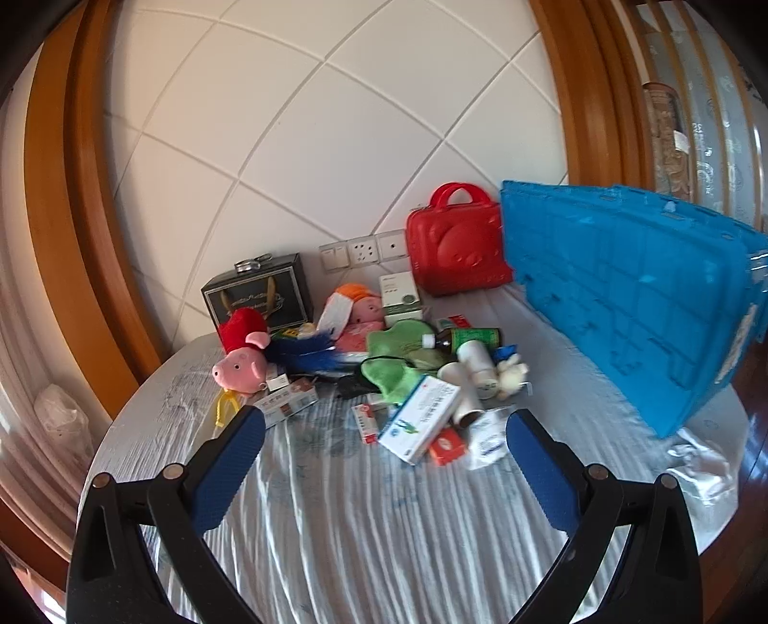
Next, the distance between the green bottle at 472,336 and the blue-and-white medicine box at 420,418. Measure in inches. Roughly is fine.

~8 in

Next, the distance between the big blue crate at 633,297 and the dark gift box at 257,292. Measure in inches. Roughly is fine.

~30 in

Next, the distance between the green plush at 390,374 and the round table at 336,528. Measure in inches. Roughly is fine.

~10 in

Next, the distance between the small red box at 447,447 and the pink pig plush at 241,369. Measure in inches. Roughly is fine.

~15 in

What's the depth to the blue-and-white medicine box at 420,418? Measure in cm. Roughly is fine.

~36 cm

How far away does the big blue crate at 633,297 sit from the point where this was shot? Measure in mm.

~260 mm

